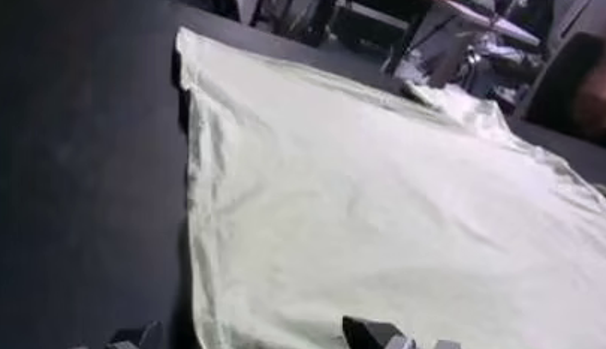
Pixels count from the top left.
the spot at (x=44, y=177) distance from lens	28.6 cm
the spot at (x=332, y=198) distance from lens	40.6 cm
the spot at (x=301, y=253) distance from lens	33.0 cm
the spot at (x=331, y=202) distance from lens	39.8 cm
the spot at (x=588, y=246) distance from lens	53.2 cm
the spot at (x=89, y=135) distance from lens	34.2 cm
